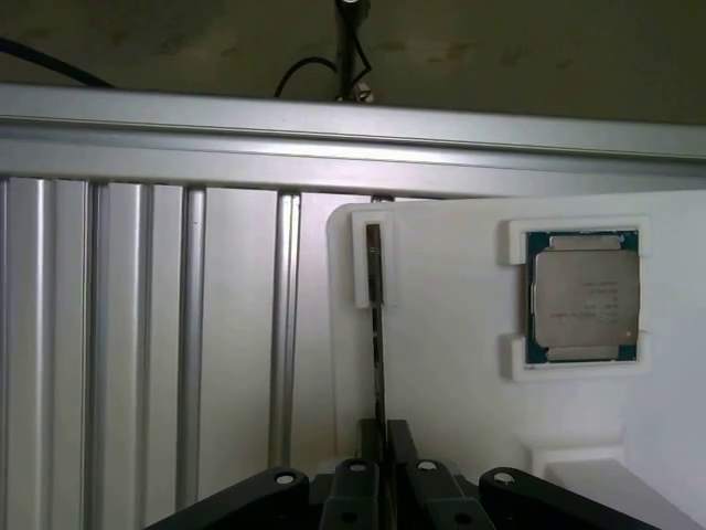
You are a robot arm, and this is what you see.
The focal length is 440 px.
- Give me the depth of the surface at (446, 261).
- 17.6 cm
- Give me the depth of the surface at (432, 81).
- 103.0 cm
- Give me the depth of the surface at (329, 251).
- 17.5 cm
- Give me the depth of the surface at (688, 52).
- 106.0 cm
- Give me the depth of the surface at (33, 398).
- 17.8 cm
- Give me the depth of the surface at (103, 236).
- 18.0 cm
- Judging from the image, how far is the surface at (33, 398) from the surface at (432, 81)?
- 104.2 cm
